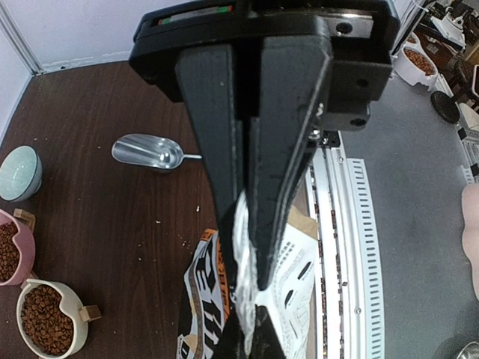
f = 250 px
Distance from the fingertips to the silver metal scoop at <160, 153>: 34 cm.
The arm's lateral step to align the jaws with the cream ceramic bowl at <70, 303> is 26 cm to the left.
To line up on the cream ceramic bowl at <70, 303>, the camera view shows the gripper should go down.
